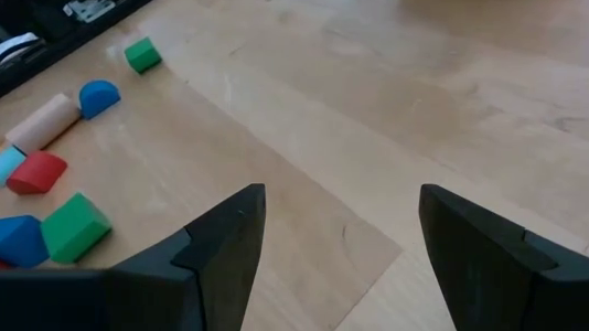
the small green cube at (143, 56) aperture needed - 2.8 centimetres
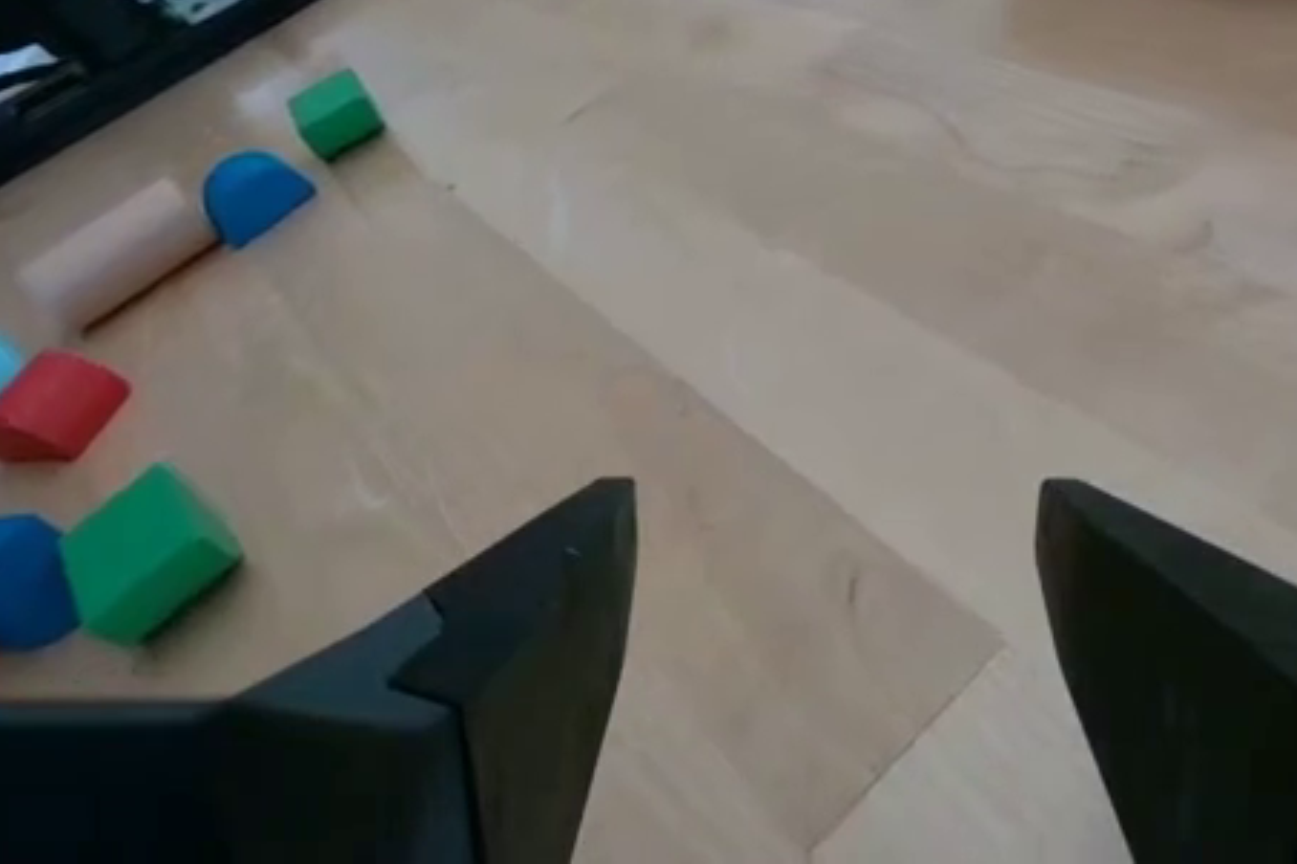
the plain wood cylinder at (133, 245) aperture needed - 2.9 centimetres
